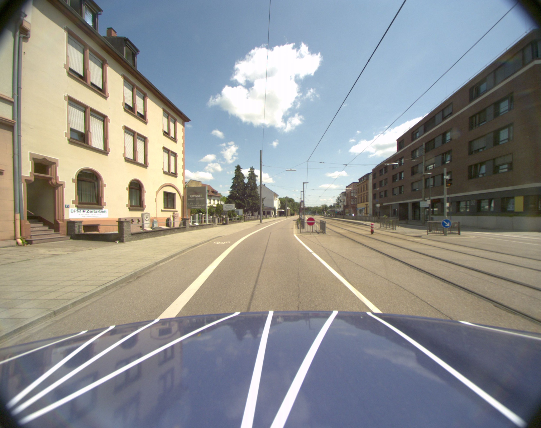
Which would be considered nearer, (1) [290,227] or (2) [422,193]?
(1) [290,227]

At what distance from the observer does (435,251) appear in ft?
27.1

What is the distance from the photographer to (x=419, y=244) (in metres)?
10.2

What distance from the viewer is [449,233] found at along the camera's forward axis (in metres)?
13.8

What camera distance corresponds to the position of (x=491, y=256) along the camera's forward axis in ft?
23.9

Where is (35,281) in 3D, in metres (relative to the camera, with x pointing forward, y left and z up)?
(4.56, 5.67, -1.56)

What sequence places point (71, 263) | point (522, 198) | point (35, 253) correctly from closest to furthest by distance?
point (71, 263)
point (35, 253)
point (522, 198)

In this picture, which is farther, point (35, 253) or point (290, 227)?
point (290, 227)

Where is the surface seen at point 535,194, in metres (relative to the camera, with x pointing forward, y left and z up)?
(16.46, -22.83, 1.86)

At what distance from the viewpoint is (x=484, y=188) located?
2094cm

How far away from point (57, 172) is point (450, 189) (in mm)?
38371

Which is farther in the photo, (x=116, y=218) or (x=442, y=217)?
(x=442, y=217)

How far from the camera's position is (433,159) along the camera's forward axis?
29.6 metres

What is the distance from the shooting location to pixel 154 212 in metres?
15.3

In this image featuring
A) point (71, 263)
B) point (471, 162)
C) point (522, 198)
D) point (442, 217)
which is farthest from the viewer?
point (442, 217)

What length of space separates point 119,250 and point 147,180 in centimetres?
826

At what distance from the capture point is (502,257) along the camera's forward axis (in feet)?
23.0

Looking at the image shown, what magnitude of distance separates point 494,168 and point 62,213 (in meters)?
35.8

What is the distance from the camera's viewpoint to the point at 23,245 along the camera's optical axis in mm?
7694

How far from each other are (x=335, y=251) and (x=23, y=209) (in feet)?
42.9

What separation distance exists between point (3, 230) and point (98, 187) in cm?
432

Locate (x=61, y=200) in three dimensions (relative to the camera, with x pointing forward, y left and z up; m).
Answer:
(9.16, 10.13, 0.73)

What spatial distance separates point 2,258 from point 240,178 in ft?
174
